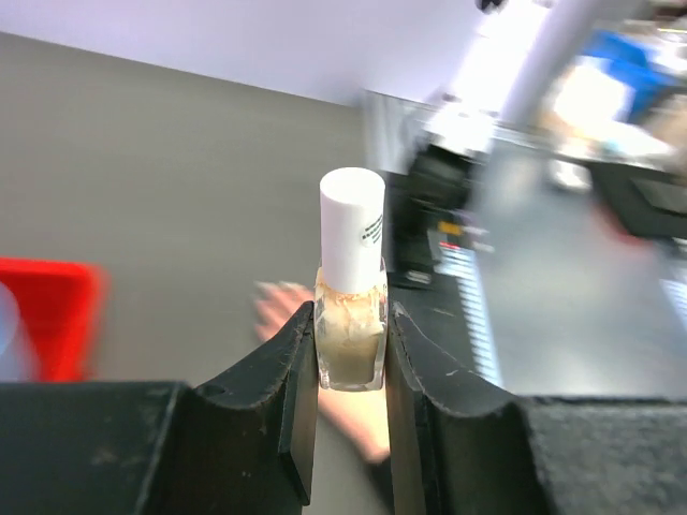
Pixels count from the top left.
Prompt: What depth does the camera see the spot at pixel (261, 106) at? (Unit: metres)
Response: 0.65

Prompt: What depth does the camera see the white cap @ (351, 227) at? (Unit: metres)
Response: 0.10

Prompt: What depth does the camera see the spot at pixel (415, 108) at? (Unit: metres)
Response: 0.76

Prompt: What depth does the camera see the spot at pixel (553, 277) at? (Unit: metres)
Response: 0.59

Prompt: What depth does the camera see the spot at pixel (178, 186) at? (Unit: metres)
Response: 0.52

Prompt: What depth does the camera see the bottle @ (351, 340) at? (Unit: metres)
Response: 0.11

